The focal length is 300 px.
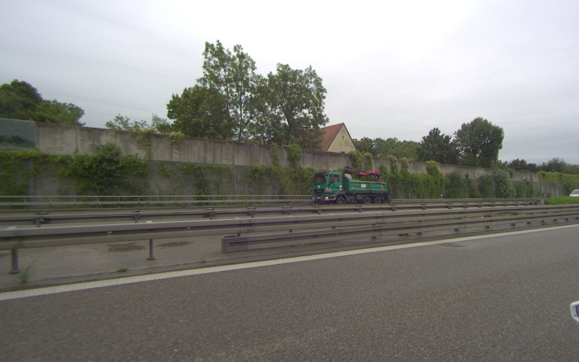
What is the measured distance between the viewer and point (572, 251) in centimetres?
705

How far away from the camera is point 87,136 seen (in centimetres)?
2334

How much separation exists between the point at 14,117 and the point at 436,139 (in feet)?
248

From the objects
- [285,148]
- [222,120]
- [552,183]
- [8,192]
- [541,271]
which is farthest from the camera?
[552,183]

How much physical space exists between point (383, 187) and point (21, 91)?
35784mm

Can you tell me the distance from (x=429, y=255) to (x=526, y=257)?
6.52 feet

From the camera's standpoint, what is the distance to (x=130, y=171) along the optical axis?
2425cm

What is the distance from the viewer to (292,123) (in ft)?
118

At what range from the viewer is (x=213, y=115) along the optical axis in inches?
1247

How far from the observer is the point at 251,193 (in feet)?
91.7

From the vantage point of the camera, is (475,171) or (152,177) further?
(475,171)

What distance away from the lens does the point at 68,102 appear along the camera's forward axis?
177ft

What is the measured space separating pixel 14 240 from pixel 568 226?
16061 mm

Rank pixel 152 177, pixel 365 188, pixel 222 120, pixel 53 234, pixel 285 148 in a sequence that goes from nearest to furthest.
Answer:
1. pixel 53 234
2. pixel 152 177
3. pixel 365 188
4. pixel 222 120
5. pixel 285 148

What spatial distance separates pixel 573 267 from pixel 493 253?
1343 mm

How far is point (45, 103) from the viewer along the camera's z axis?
31.5 metres

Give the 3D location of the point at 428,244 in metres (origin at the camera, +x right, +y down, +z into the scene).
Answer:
(3.51, 1.53, 7.58)

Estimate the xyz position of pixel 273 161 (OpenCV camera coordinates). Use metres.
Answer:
(-1.74, -2.00, 32.47)

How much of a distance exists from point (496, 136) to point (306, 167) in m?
51.0

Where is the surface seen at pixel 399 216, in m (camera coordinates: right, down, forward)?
(3.23, 1.00, 8.88)

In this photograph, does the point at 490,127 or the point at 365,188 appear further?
the point at 490,127

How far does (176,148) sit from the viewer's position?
26845 millimetres
